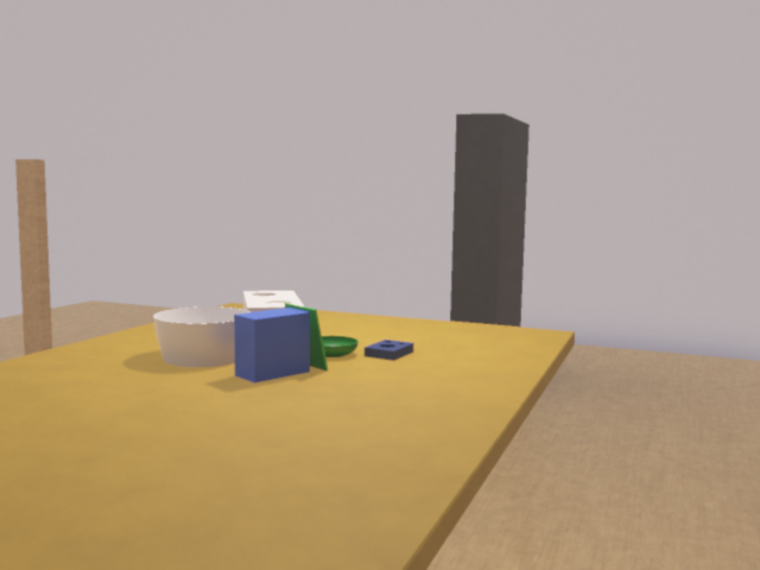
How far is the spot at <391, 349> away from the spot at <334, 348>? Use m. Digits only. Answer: 0.095
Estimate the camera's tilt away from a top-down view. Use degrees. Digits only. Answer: 82
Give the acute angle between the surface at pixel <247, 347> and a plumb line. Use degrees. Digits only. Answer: 0
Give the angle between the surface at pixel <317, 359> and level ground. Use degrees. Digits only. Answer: 77
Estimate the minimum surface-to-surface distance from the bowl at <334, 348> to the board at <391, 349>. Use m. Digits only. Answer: 0.012
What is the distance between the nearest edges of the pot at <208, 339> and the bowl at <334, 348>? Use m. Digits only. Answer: 0.096
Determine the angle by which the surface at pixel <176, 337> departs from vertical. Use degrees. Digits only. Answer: 9
